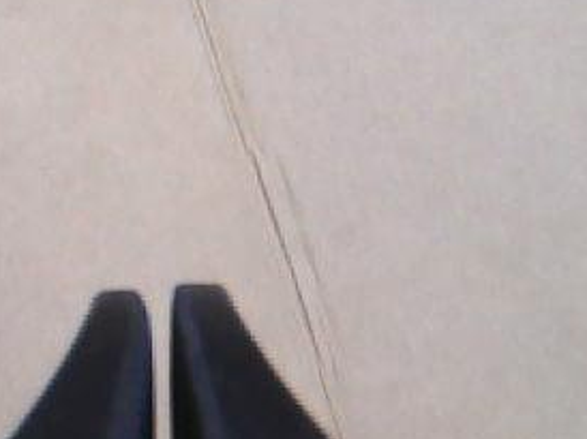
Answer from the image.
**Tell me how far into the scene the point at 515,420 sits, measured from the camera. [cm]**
32.1 cm.

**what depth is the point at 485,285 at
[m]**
0.319 m.

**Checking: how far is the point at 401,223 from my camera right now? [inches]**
12.3 in.

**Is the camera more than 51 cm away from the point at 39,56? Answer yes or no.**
No.

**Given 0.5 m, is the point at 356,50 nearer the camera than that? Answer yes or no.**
Yes.

